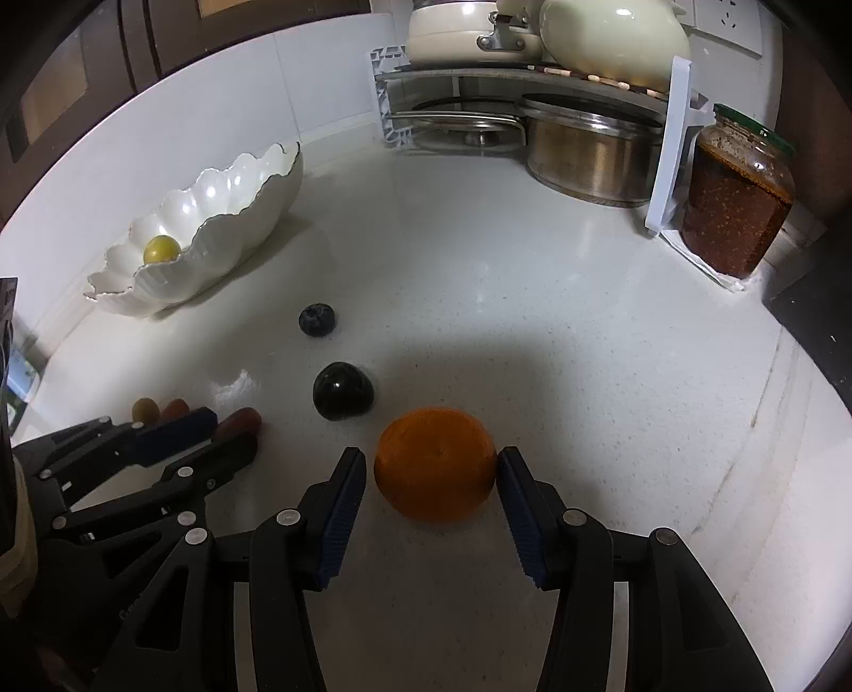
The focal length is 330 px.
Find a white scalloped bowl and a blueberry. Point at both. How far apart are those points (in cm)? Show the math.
White scalloped bowl: at (217, 220), depth ~ 18.1 cm
Blueberry: at (318, 320), depth ~ 18.5 cm
Offset in the image plane ~ 11.6 cm
Depth offset = 18.5 - 18.1 = 0.4 cm
Straight-line distance = sqrt(offset in the image plane**2 + depth offset**2) = sqrt(11.6**2 + 0.4**2) = 11.6 cm
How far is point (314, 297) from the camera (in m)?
0.218
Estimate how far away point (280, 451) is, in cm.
15.0
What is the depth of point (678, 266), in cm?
20.8
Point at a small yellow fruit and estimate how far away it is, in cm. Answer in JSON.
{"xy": [161, 248], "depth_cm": 24.6}
